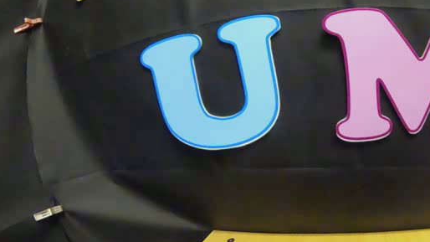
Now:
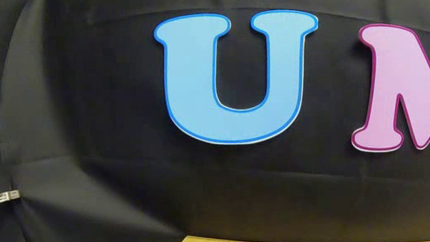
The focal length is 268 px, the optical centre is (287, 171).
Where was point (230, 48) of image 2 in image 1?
[206, 62]
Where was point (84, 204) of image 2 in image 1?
[119, 211]
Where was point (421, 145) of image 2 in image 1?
[413, 129]
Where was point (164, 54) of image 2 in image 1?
[152, 76]
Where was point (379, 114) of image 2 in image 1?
[360, 102]
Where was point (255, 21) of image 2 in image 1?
[221, 33]
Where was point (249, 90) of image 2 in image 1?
[231, 98]
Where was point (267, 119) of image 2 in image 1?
[252, 121]
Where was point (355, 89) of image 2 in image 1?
[332, 80]
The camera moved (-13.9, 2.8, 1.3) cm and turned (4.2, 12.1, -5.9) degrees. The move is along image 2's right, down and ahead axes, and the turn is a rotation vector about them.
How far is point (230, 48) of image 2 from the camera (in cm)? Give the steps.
In image 1: (206, 62)
Lens distortion: too large to triangulate
Depth by eye ≈ 47.5 cm
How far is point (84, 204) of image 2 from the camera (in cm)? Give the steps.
In image 1: (119, 211)
Lens distortion: too large to triangulate
Depth by eye ≈ 56.8 cm
